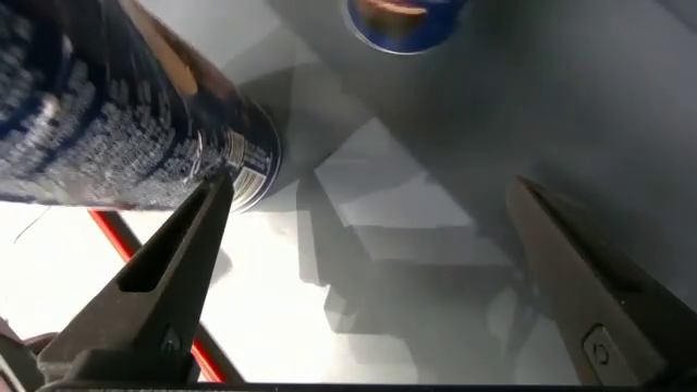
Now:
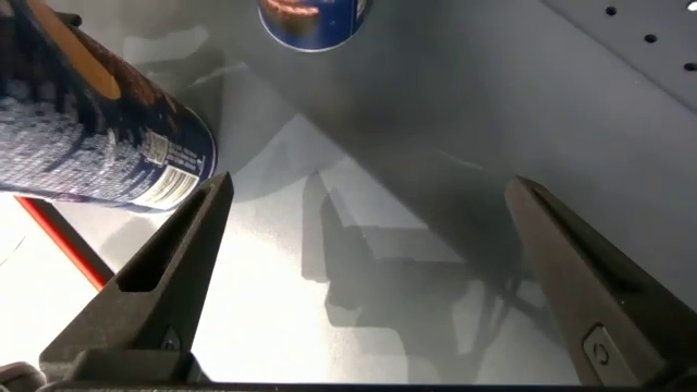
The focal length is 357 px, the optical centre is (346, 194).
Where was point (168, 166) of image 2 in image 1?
[243, 167]
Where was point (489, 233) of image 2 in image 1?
hidden
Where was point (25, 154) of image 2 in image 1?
[117, 167]
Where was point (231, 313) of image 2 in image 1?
[285, 325]
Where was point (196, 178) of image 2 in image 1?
[264, 177]
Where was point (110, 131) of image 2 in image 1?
[199, 134]
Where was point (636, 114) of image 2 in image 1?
out of view
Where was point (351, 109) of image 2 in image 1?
[432, 118]
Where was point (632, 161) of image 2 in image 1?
out of view
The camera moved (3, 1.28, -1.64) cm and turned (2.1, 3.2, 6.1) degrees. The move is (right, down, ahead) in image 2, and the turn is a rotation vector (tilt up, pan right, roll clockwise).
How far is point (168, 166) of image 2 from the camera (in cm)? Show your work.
Same point in image 1: (243, 167)
Lens distortion: small
Without the rotation = (243, 167) rotated by (-2.1, -3.2, -6.1) degrees = (220, 192)
Disparity in x = 220 − 168 = 52 px
Pixels from centre = 220 − 346 = -126 px
Depth = (focal length × move right − pixels from centre × move ahead) / disparity = (357 × 3 − (-126) × (-1.64)) / 52 = (1071 − 206.64) / 52 = 864.36 / 52 = 16.6 cm
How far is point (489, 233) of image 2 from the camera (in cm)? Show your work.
Same point in image 1: hidden, so can't triangulate
Estimated depth ≈ 20.2 cm
